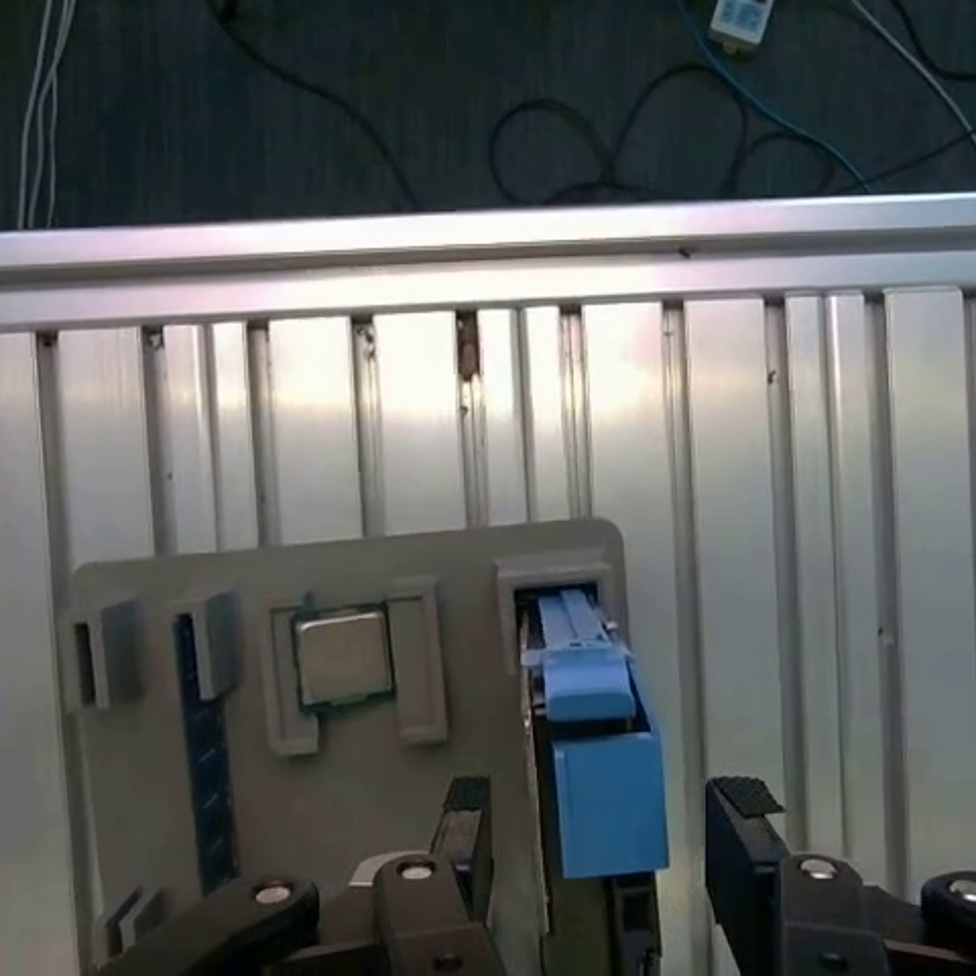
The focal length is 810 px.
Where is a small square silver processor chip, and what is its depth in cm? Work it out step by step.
Position in the image: (342, 655)
Opposite edges: (337, 612), (347, 703)
Size in pixels = √((347 - 337)² + (703 - 612)²) = 92 px
True size ≈ 3.3 cm
Distance from the camera = focal length · true size / size in pixels = 810 · 3.3 / 92 = 29.1 cm
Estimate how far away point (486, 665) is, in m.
0.302
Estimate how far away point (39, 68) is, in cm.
111.4
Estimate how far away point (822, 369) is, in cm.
31.5
